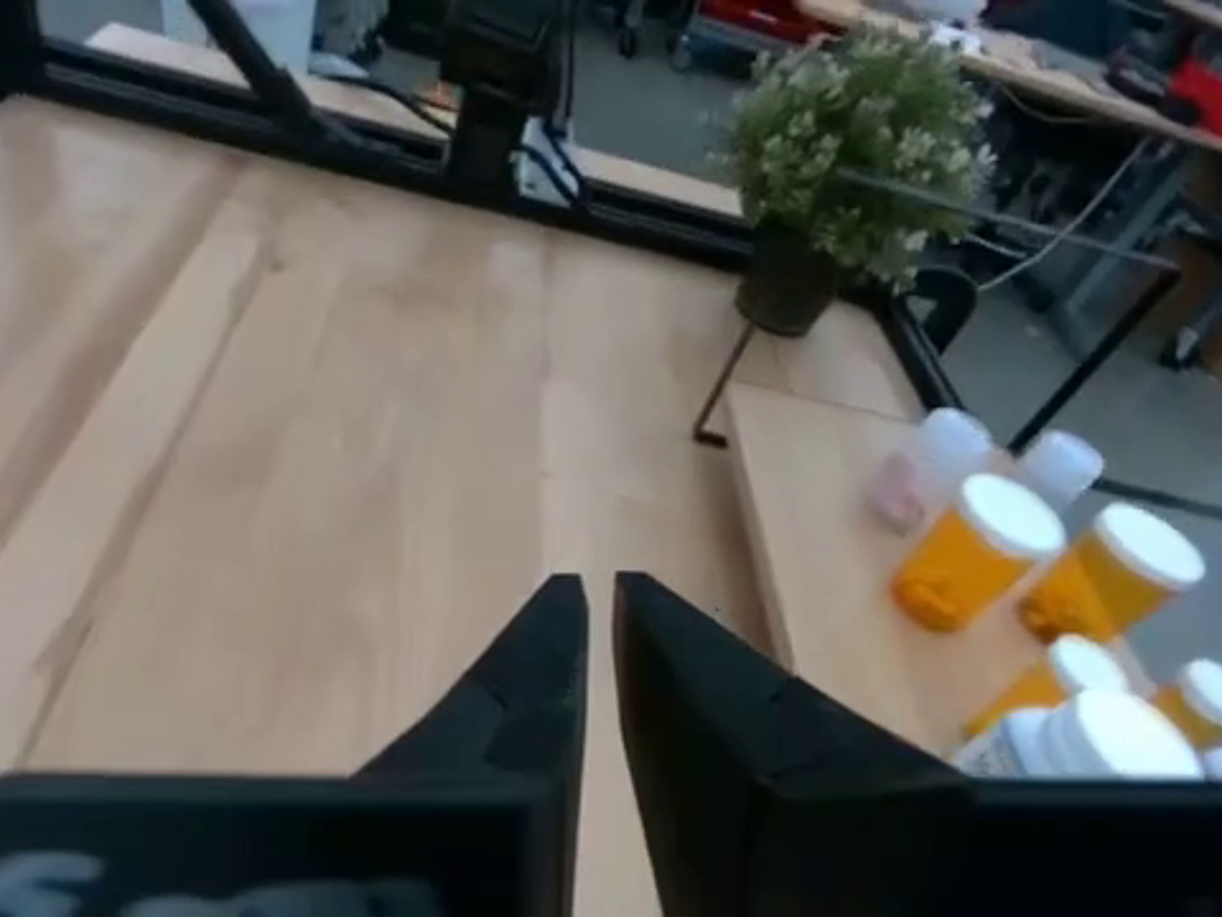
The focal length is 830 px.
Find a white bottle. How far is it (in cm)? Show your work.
Position in the image: (945, 454)
Opposite edges: (880, 517), (976, 421)
Size in the image = sqrt((976 - 880)^2 + (517 - 421)^2) = 136 px
Physical size: about 6.6 cm
Distance = focal length * physical size / size in the image = 830 * 6.6 / 136 = 40.3 cm
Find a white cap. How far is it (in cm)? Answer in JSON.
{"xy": [1149, 546], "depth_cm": 36.0}
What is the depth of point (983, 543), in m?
0.346
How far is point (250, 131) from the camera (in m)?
0.637
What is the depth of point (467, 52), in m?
0.588
